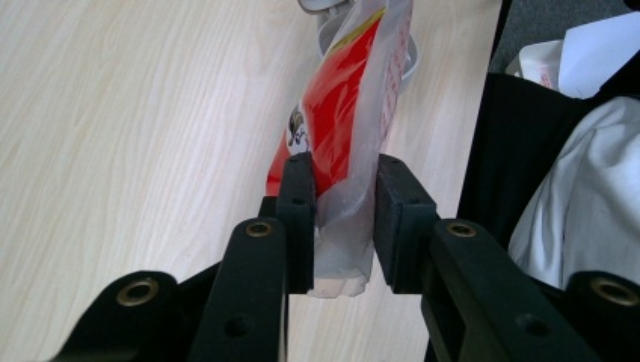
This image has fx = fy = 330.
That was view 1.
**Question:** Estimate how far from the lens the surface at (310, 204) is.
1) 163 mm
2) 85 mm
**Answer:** 2) 85 mm

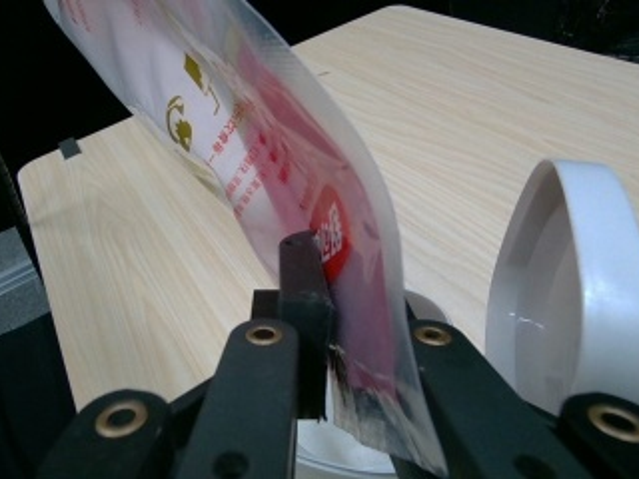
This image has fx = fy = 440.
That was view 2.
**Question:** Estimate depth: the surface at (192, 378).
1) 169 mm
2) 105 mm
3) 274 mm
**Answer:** 3) 274 mm

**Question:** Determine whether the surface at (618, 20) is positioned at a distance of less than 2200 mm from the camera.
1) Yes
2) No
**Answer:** 1) Yes

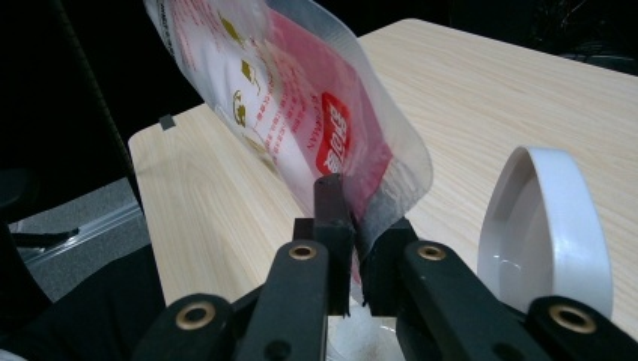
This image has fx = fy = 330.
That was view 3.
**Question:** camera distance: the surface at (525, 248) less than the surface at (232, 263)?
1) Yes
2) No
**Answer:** 1) Yes

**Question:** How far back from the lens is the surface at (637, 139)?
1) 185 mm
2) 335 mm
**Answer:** 2) 335 mm

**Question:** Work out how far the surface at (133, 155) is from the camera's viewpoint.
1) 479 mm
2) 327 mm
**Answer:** 1) 479 mm

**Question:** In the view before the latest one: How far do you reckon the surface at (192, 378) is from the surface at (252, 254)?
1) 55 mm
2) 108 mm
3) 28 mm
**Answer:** 2) 108 mm

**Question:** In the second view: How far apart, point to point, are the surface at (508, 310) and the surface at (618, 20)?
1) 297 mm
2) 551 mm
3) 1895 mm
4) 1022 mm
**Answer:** 3) 1895 mm

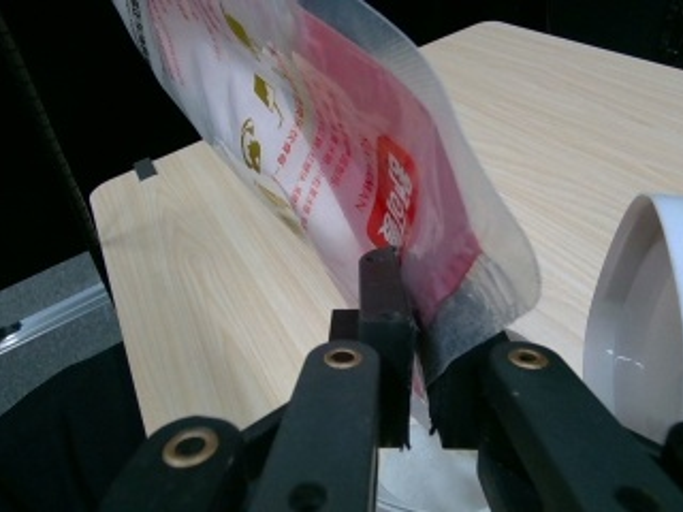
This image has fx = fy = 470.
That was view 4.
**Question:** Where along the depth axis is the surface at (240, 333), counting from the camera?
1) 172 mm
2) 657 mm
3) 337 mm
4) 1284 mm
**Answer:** 3) 337 mm

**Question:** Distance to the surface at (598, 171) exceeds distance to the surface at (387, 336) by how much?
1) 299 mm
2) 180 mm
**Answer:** 1) 299 mm

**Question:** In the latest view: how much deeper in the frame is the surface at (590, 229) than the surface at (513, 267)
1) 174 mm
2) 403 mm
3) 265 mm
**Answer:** 3) 265 mm

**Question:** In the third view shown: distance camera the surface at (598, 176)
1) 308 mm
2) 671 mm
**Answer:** 1) 308 mm

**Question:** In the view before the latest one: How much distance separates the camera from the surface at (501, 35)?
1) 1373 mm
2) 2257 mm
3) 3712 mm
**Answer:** 1) 1373 mm

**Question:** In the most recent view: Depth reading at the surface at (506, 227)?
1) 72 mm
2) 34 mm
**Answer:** 1) 72 mm

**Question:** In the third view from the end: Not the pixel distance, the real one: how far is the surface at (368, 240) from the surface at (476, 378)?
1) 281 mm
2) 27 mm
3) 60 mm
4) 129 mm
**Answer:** 2) 27 mm

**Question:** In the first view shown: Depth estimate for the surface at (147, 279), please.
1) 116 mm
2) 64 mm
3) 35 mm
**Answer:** 2) 64 mm

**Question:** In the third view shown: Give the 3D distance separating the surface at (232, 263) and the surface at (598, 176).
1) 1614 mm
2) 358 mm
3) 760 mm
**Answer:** 2) 358 mm

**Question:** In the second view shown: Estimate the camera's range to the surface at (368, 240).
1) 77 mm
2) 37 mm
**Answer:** 1) 77 mm

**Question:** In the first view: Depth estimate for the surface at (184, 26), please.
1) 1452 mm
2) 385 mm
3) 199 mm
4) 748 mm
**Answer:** 2) 385 mm

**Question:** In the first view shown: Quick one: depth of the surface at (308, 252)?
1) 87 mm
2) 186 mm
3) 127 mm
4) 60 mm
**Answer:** 1) 87 mm

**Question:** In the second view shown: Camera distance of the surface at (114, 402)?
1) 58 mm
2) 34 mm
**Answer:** 1) 58 mm

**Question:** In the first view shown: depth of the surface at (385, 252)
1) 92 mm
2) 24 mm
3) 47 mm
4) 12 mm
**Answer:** 1) 92 mm

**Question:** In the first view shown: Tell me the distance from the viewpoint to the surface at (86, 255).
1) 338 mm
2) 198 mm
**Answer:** 1) 338 mm

